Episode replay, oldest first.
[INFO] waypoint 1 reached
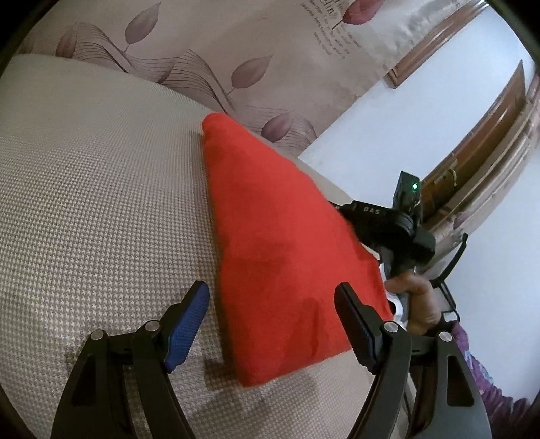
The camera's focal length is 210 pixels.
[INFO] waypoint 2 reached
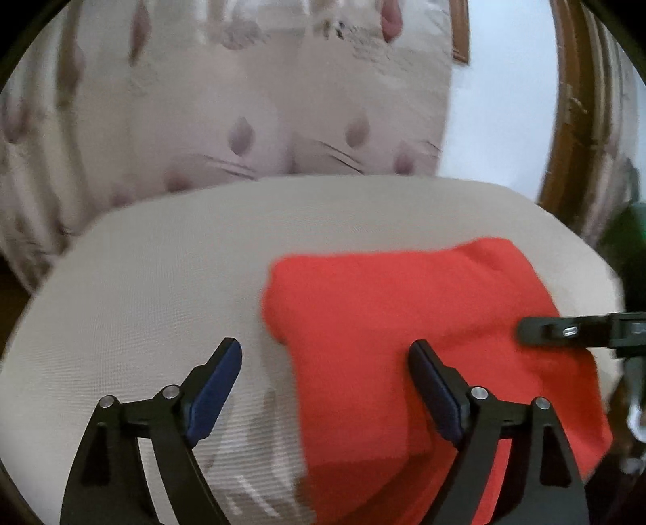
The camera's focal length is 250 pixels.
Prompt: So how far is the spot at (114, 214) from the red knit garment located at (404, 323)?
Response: Straight line: 57.9 cm.

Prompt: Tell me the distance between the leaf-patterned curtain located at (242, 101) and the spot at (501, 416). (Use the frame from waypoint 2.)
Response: 54.1 cm

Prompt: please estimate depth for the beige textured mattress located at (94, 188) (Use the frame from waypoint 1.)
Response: It's about 10.5 cm away.

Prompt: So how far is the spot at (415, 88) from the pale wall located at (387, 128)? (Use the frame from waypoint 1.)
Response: It comes to 16.2 cm.

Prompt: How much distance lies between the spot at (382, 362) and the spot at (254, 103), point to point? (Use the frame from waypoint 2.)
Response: My estimate is 49.2 cm.

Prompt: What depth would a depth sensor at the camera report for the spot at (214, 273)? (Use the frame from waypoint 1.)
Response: Close to 14.1 cm.

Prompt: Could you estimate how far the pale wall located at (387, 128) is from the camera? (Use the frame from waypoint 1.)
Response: Estimated at 47.5 cm.

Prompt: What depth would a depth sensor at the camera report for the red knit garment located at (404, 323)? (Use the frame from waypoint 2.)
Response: Looks like 13.1 cm.

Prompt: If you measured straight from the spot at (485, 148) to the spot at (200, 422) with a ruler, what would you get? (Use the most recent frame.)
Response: The distance is about 78.2 cm.

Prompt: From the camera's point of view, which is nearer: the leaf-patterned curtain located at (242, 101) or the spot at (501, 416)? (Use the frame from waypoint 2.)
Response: The spot at (501, 416).

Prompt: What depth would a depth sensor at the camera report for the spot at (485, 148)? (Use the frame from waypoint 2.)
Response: 52.5 cm or so.

